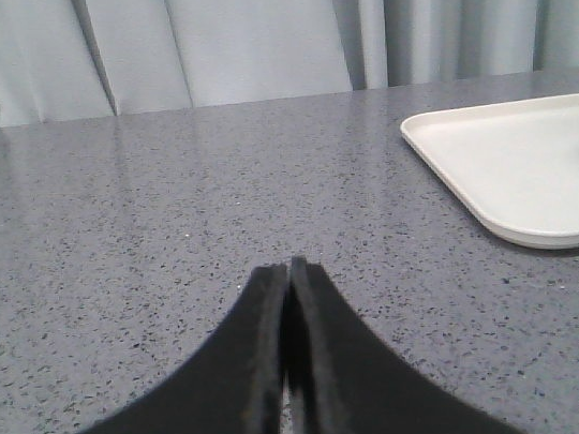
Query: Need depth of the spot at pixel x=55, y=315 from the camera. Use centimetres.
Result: 26.7 centimetres
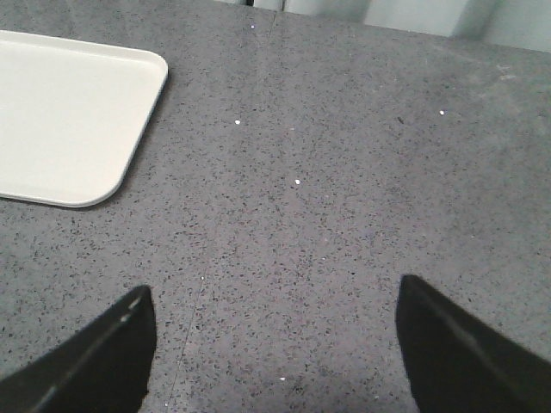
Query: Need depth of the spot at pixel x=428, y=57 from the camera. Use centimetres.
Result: 54.9 centimetres
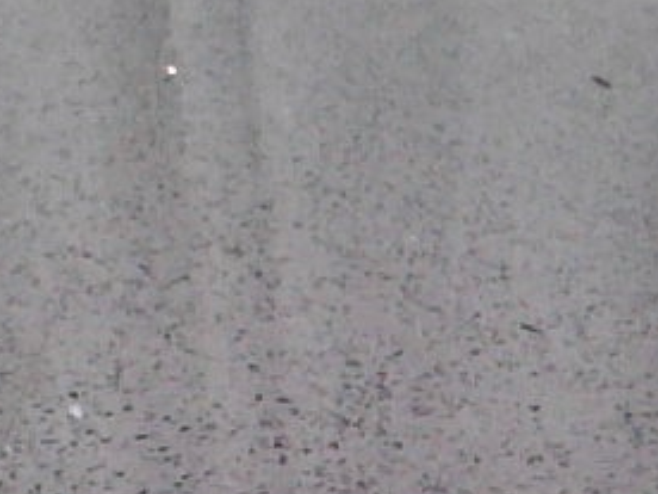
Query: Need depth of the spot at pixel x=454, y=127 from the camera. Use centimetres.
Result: 40.6 centimetres
